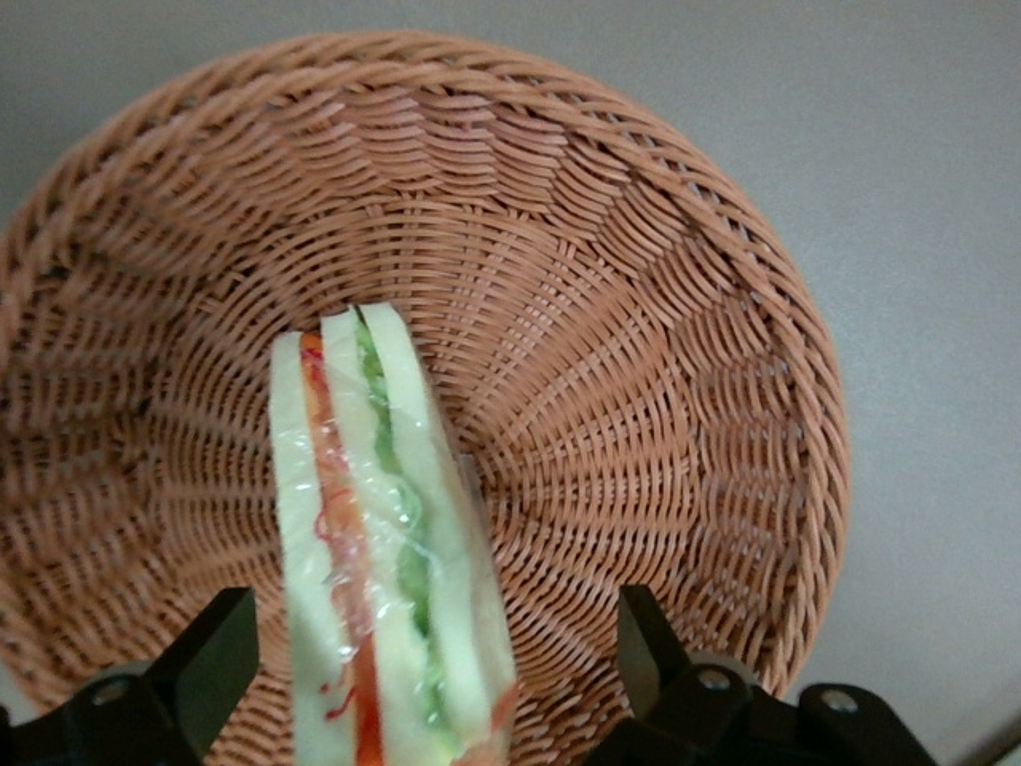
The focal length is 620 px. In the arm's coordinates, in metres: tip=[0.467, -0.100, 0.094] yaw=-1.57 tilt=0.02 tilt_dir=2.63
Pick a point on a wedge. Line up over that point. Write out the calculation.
Wedge: pixel (423, 671)
Where the gripper would land: (473, 560)
Error right in the image ≈ -0.013 m
Error up in the image ≈ -0.022 m
Image right, in the arm's axes = (cos(yaw), sin(yaw)) = (cos(-1.57), sin(-1.57)) = (0.001, -1.000)
Image up, in the arm's axes = (-sin(yaw), cos(yaw)) = (1.000, 0.001)
Move = error right × image right + error up × image up = -0.013 × (0.001, -1.000) + (-0.022) × (1.000, 0.001) = (-0.022, 0.013) m
Target = tip + move = (0.467, -0.100) + (-0.022, 0.013) = (0.445, -0.087) m
Length of the move = √((-0.022)² + 0.013²) = 0.026 m
Already lined up (within 0.02 m)? 0.026 ≥ 0.02, so no
